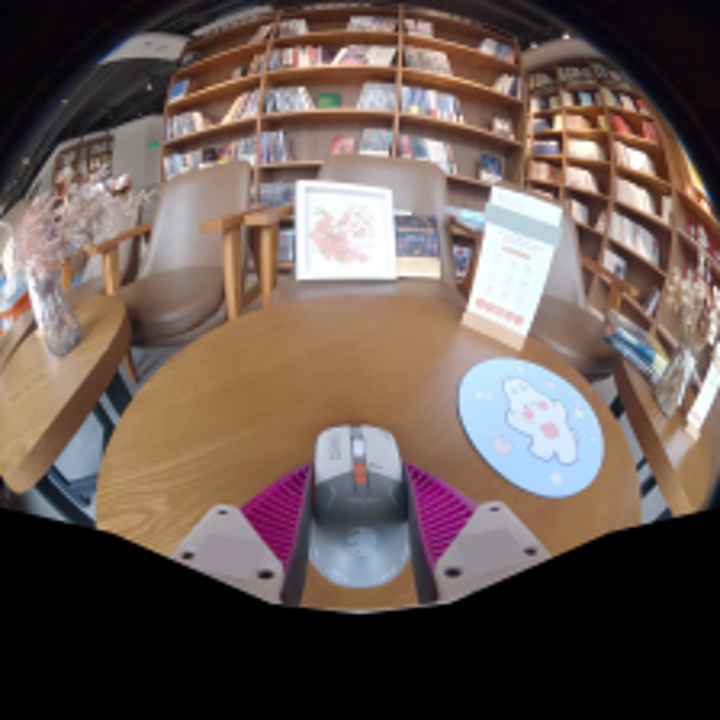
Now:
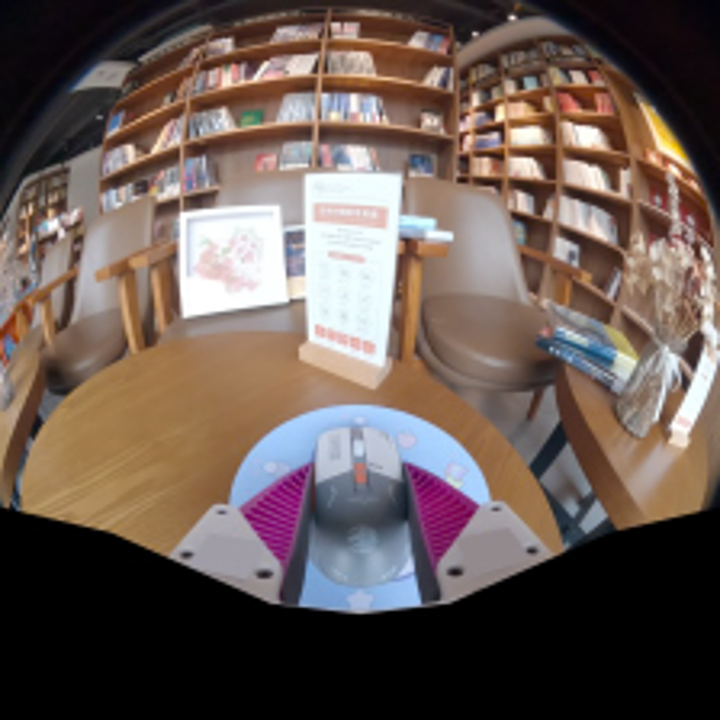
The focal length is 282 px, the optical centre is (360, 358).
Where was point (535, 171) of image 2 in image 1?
[589, 184]
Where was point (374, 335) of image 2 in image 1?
[524, 312]
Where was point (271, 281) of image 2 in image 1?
[381, 257]
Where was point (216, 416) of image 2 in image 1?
[416, 356]
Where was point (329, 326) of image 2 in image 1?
[490, 300]
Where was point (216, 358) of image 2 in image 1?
[387, 313]
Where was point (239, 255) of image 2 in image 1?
[352, 229]
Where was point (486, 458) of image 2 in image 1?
[590, 402]
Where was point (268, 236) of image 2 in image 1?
[379, 216]
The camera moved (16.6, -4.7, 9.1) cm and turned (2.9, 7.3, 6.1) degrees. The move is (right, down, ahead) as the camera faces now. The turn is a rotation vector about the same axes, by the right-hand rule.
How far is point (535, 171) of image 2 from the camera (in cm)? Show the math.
In image 1: (589, 184)
Lens distortion: too large to triangulate
Estimated depth ~ 167.4 cm
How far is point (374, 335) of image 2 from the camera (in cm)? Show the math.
In image 1: (524, 312)
Lens distortion: too large to triangulate
Estimated depth ~ 28.5 cm
